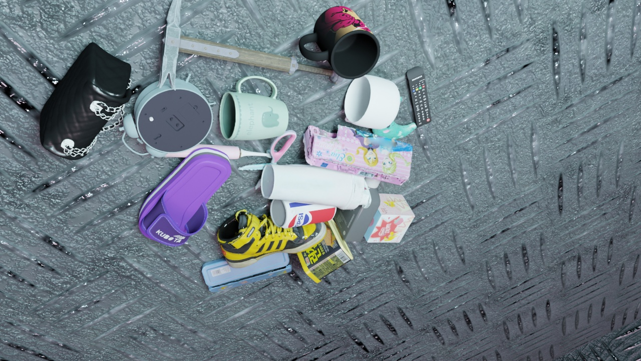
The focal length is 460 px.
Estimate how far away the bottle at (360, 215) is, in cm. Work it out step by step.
Opposite edges: (377, 180), (345, 241)
Physical span across the view: about 15.5 cm
Span in pixels = sqrt((377 - 345)^2 + (241 - 180)^2) = 69 px
Distance from the camera = focal length * physical span / span in pixels = 460 * 15.5 / 69 = 103.3 cm
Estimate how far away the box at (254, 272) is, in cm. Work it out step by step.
Opposite edges: (204, 278), (289, 256)
Physical span across the view: about 21.4 cm
Span in pixels = sqrt((289 - 204)^2 + (278 - 256)^2) = 88 px
Distance from the camera = focal length * physical span / span in pixels = 460 * 21.4 / 88 = 111.9 cm
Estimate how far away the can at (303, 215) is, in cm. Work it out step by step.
Opposite edges: (269, 209), (333, 217)
Physical span across the view: about 13.8 cm
Span in pixels = sqrt((333 - 269)^2 + (217 - 209)^2) = 64 px
Distance from the camera = focal length * physical span / span in pixels = 460 * 13.8 / 64 = 99.2 cm
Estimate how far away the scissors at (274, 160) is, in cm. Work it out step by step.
Opposite edges: (244, 170), (292, 130)
Physical span across the view: about 12.5 cm
Span in pixels = sqrt((292 - 244)^2 + (170 - 130)^2) = 62 px
Distance from the camera = focal length * physical span / span in pixels = 460 * 12.5 / 62 = 92.7 cm
